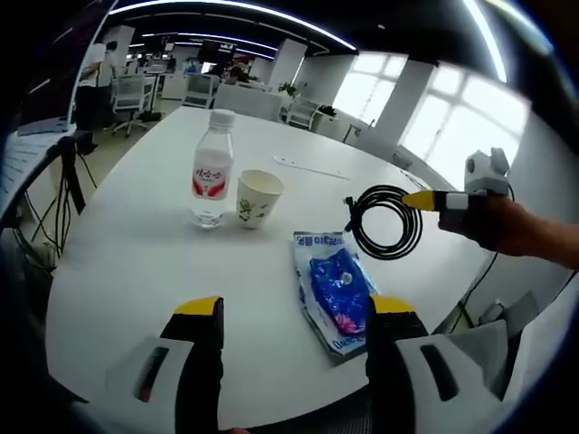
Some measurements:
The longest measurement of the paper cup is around 9.3 cm.
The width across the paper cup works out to 6.0 cm.
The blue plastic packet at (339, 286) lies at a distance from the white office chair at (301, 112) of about 346.4 cm.
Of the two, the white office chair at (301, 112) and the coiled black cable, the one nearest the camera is the coiled black cable.
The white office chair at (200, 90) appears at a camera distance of 204.5 cm.
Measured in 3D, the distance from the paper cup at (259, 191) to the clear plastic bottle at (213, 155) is 8.3 cm.
